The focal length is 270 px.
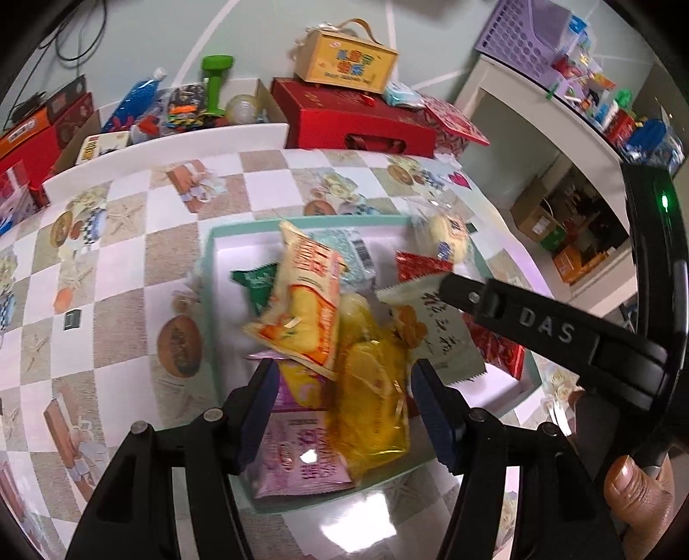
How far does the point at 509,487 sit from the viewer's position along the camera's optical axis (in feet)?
0.601

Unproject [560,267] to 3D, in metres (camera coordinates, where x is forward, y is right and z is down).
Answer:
(1.324, 1.450, -0.192)

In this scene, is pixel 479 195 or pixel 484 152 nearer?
pixel 479 195

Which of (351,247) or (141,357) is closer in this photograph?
(141,357)

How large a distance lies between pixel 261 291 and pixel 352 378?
9.6 cm

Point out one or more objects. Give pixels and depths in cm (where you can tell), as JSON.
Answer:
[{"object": "tray", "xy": [212, 259], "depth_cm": 21.3}, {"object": "clear yellow snack bag", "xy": [374, 400]}, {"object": "pink packet", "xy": [297, 465], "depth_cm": 13.5}]

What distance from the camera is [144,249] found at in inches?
8.29

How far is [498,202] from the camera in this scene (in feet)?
4.613

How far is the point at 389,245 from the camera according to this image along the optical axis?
0.295 meters

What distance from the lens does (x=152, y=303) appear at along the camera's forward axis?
0.191m

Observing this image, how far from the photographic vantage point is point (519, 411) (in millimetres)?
228

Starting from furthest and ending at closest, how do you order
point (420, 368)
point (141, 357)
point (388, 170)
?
1. point (388, 170)
2. point (141, 357)
3. point (420, 368)

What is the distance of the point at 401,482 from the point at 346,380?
0.107 metres

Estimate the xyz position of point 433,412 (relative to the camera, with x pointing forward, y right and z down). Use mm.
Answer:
(84, 32, 41)

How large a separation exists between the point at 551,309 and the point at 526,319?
0.011m

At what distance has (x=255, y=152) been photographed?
0.323 meters

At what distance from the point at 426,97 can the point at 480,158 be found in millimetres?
657

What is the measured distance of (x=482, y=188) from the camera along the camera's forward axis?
4.080 ft
